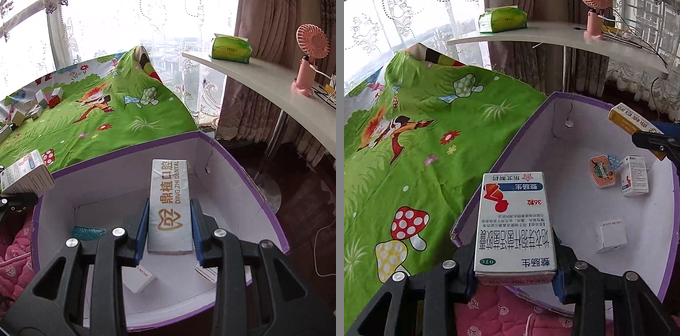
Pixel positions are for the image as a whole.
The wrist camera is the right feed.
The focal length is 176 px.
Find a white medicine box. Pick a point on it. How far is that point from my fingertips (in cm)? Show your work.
Where the fingertips would meet: at (513, 230), depth ≈ 13.1 cm
White medicine box: at (515, 222), depth ≈ 9.2 cm
Ahead = object depth - fingertip depth = 9.2 - 13.1 = -3.9 cm
Right of the fingertips ≈ 0.1 cm
Down from the fingertips ≈ -1.5 cm
Total distance = sqrt(ahead^2 + right^2 + down^2) = sqrt((-3.9)^2 + 0.1^2 + (-1.5)^2) = 4.2 cm
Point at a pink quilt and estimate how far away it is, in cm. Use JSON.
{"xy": [506, 324], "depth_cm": 16.1}
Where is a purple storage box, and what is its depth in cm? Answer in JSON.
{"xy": [506, 148], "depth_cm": 23.1}
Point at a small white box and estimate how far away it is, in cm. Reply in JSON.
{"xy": [611, 236], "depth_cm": 21.8}
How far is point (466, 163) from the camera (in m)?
0.222
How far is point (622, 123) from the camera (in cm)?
15.7
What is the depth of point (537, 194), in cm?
10.3
